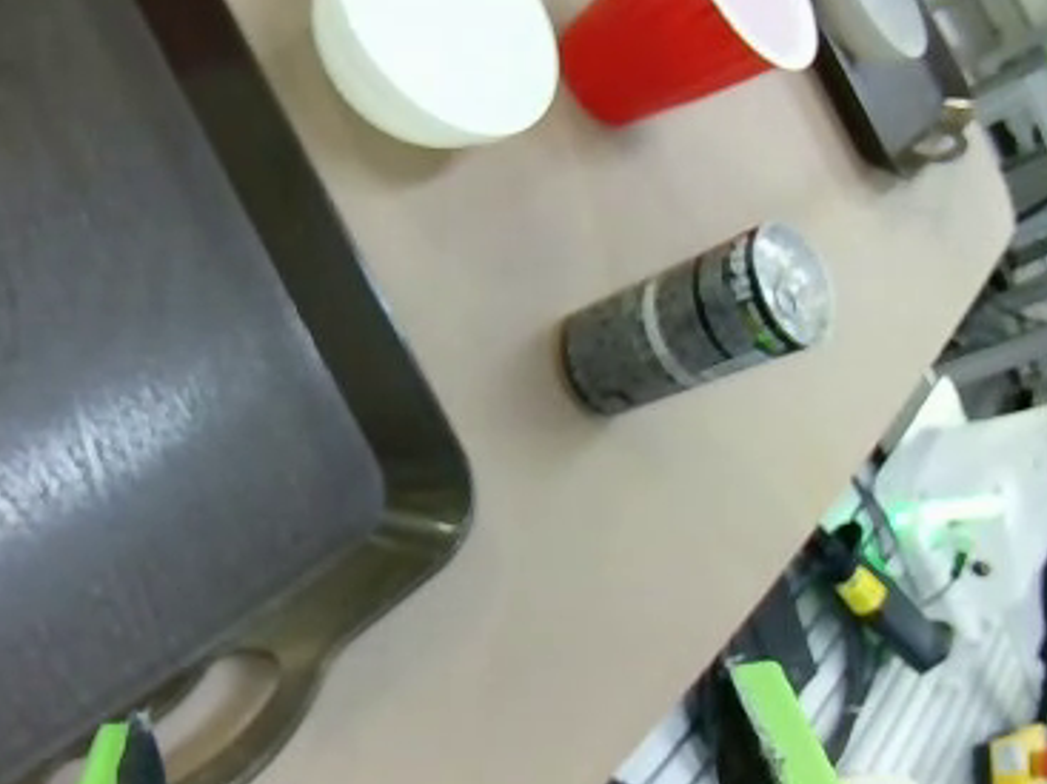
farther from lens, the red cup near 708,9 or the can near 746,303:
The red cup
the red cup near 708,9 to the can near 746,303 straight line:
15 cm
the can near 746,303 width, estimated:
5 cm
